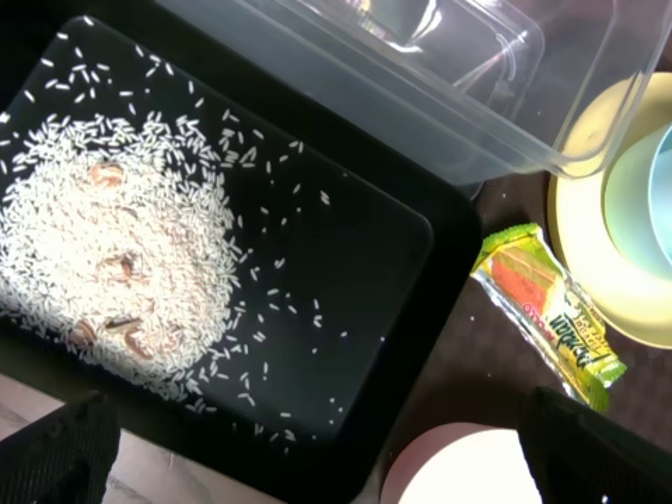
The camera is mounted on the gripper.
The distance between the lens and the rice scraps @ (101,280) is 24.1 cm.
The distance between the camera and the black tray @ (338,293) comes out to 27.5 cm.
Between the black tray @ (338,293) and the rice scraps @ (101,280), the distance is 13.3 cm.
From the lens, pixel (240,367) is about 25.9 cm away.
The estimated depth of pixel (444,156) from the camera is 24.6 cm.
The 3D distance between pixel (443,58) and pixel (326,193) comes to 12.0 cm.
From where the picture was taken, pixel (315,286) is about 27.2 cm away.
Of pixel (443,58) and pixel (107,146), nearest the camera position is pixel (107,146).
